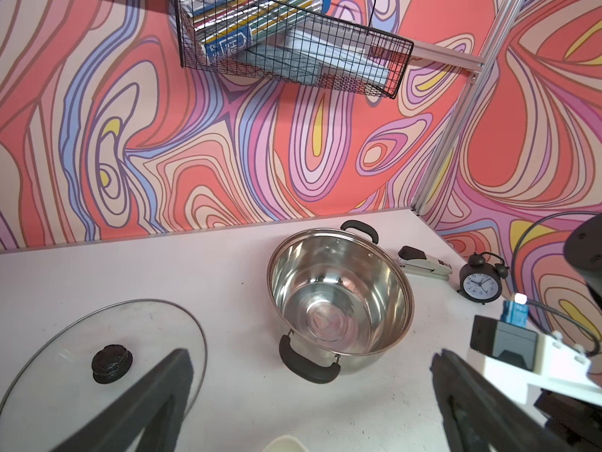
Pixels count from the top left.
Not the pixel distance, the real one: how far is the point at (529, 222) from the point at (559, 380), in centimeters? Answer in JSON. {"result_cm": 65.7}
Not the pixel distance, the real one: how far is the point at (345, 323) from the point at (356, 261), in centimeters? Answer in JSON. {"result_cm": 12.1}
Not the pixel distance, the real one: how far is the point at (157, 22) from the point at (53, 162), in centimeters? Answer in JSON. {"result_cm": 31.4}
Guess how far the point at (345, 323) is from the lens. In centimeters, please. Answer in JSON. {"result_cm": 51.6}
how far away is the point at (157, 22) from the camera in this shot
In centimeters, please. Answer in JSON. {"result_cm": 43.9}
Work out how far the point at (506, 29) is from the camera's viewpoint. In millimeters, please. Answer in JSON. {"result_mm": 620}
